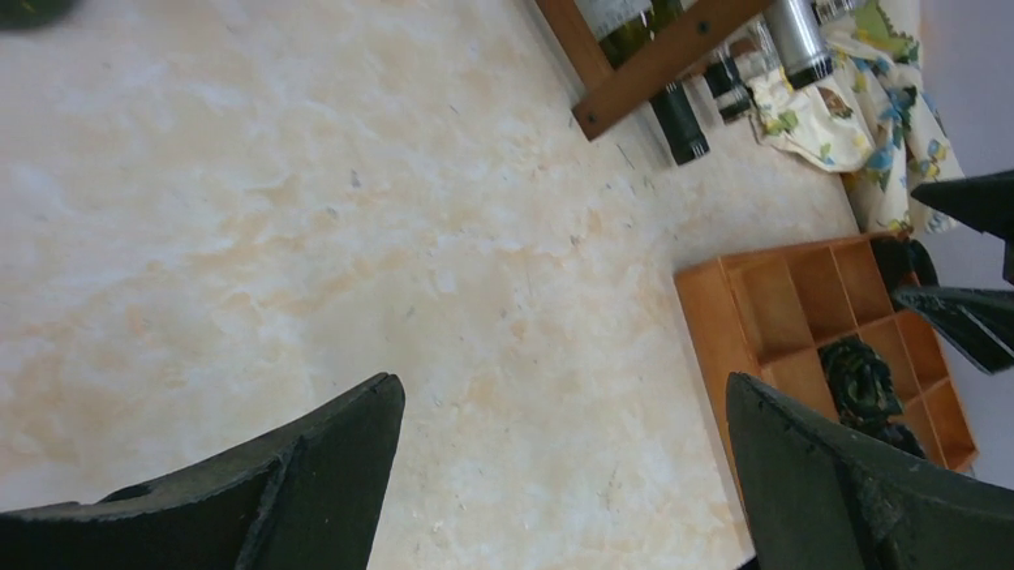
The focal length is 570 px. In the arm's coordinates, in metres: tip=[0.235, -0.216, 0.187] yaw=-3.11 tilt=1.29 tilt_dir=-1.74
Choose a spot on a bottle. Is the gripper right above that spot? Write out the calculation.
Bottle: at (635, 26)
Going straight down, the gripper lands at: (365, 450)
Offset right in the image ≈ 0.141 m
Offset up in the image ≈ 0.311 m
Image right, in the arm's axes = (cos(yaw), sin(yaw)) = (cos(-3.11), sin(-3.11)) = (-1.000, -0.032)
Image up, in the arm's axes = (-sin(yaw), cos(yaw)) = (0.032, -1.000)
Move = offset right * image right + offset up * image up = 0.141 * (-1.000, -0.032) + 0.311 * (0.032, -1.000) = (-0.131, -0.316) m
New position = tip + move = (0.235, -0.216) + (-0.131, -0.316) = (0.104, -0.532) m
Distance to move = sqrt((-0.131)^2 + (-0.316)^2) = 0.342 m
Lined up (within 0.02 m)? 0.342 >= 0.02, so no
